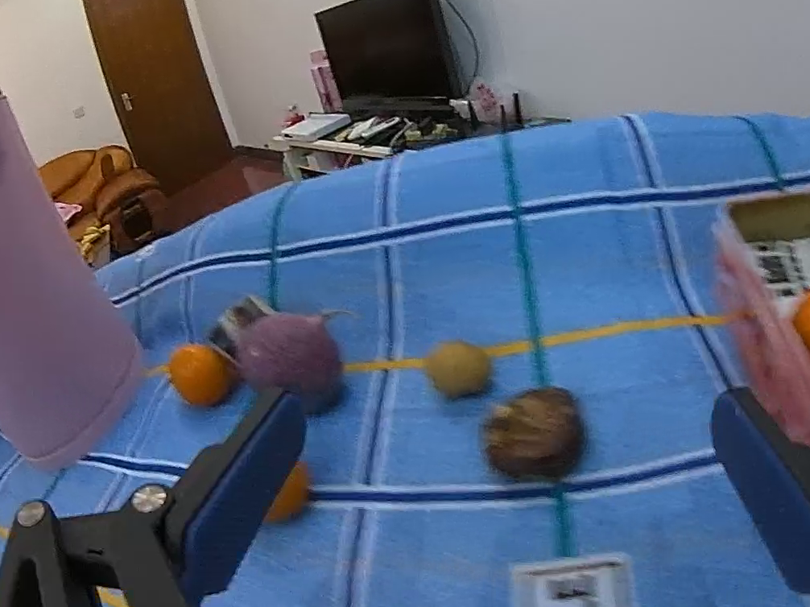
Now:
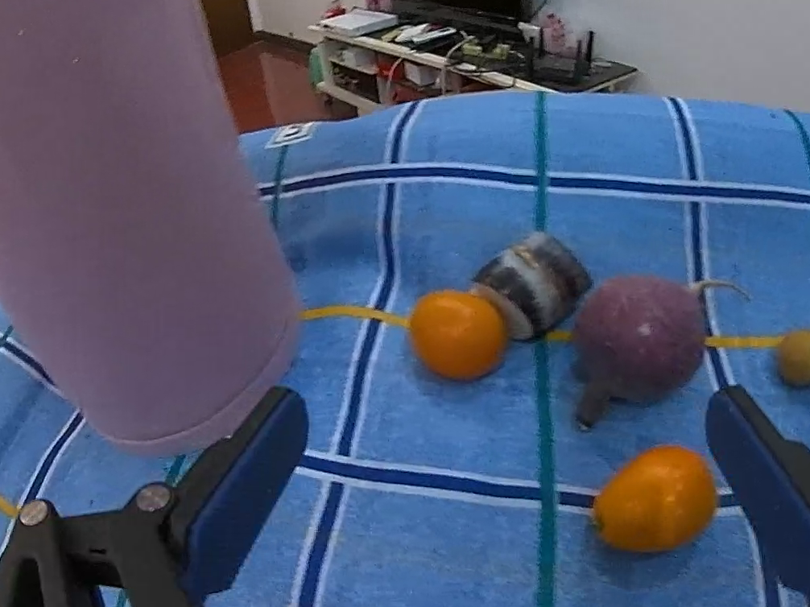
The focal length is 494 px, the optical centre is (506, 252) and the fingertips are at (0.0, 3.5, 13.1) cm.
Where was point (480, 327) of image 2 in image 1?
[206, 368]
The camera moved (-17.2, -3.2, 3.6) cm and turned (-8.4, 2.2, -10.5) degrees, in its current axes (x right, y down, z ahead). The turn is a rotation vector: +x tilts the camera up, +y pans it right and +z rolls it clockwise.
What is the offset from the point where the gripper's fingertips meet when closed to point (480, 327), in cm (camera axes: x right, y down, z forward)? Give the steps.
Same point in image 1: (206, 368)
Lens distortion: too large to triangulate
Depth by eye ~ 19.0 cm
Right of the camera = (x - centre x) * depth / focal length = (480 - 506) * 19.0 / 494 = -1.0 cm
Down from the camera = (y - centre y) * depth / focal length = (327 - 252) * 19.0 / 494 = 2.9 cm
Offset = (right, down, depth) - fingertips = (-1.0, 2.9, 19.0) - (0.0, 3.5, 13.1) = (-1.0, -0.6, 5.9) cm
Between the fingers? no
